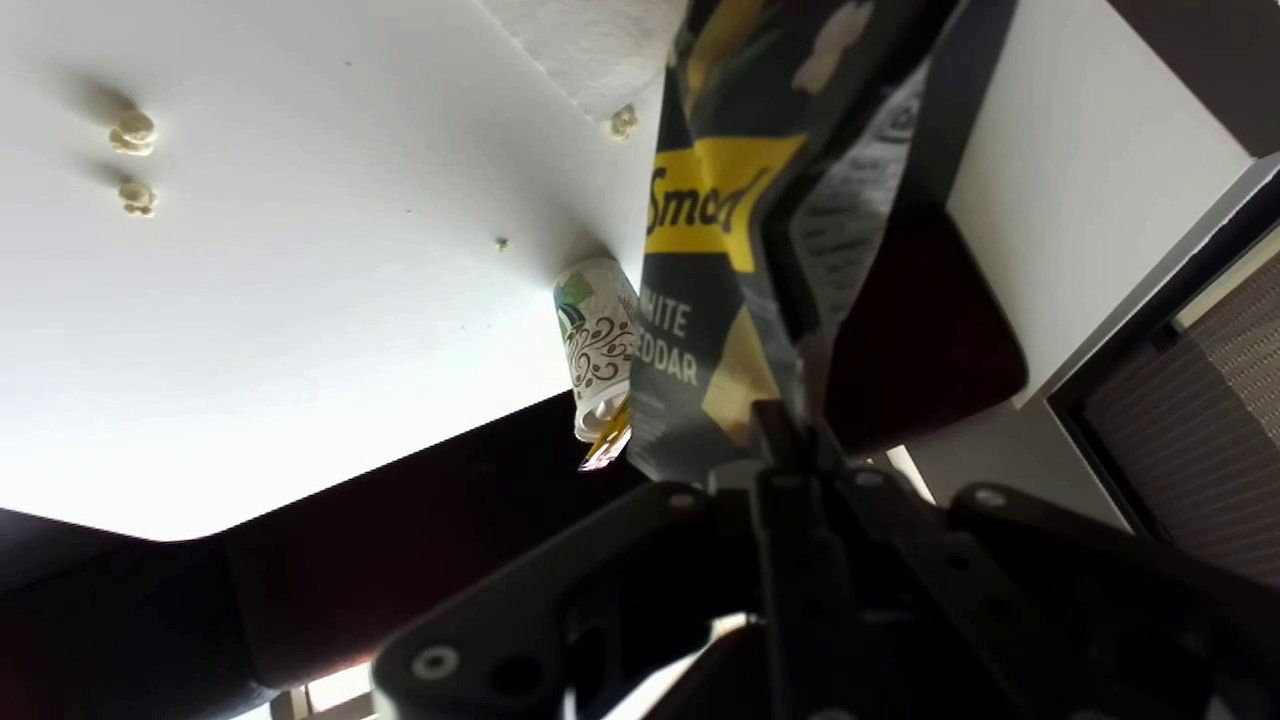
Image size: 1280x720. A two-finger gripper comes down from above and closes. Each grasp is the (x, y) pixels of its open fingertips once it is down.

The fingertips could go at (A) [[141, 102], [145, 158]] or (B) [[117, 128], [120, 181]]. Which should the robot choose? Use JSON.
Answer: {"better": "A", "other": "finger_hits_object"}

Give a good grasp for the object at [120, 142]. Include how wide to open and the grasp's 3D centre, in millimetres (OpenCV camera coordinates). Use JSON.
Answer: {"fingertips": [[79, 123], [182, 133]], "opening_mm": 39, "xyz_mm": [-238, -109, 340]}

